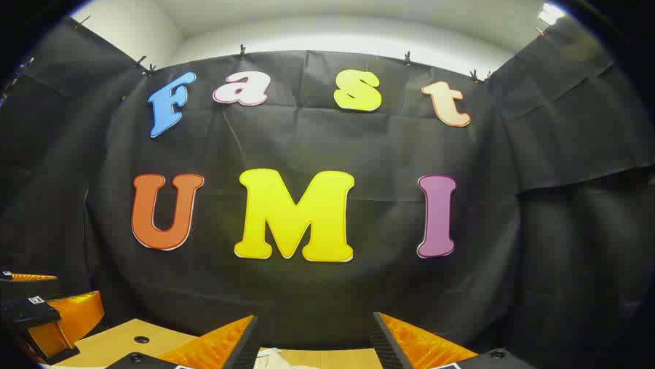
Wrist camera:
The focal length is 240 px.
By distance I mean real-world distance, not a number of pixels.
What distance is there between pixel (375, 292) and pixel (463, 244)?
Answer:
36.5 centimetres
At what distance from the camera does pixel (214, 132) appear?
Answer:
75.7 centimetres
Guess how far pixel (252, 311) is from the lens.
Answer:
58.3 centimetres
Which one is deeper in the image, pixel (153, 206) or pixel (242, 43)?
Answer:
pixel (242, 43)
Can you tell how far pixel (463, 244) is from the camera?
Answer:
69.0 centimetres
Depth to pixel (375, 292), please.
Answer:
62.7 centimetres
